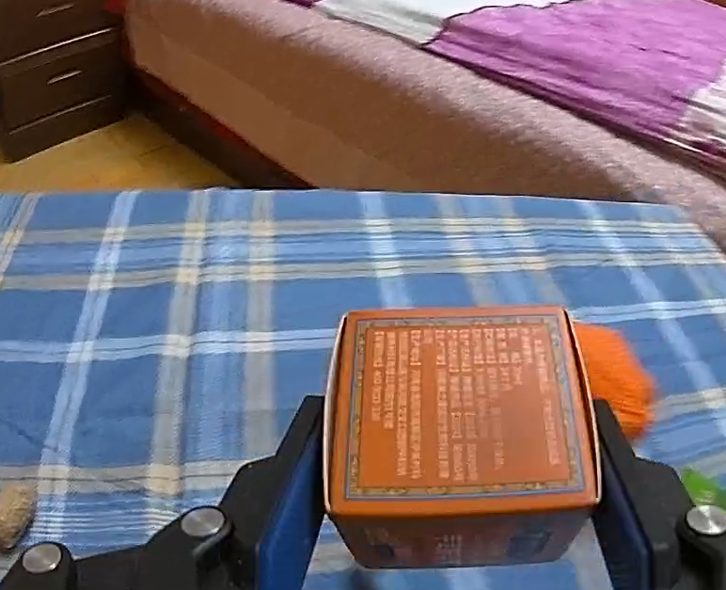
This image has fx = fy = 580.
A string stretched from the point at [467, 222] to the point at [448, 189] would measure 54 cm.
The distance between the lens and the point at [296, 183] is 116 cm.
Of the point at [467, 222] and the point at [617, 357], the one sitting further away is the point at [467, 222].
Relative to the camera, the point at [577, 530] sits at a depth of 10 cm.
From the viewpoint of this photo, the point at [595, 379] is 20 cm away.
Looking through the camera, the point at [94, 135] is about 151 cm away.
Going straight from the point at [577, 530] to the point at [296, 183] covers 112 cm.
